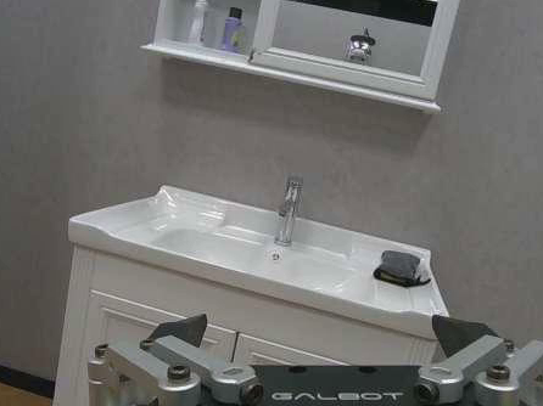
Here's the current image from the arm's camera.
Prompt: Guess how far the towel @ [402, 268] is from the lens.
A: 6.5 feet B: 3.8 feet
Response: B

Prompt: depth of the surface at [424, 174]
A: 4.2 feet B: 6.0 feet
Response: A

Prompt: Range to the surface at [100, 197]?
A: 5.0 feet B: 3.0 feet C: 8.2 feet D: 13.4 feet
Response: A

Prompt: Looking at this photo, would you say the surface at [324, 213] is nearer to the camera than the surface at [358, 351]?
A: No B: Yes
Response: A

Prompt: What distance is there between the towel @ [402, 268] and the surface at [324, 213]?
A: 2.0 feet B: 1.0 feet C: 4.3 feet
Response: B

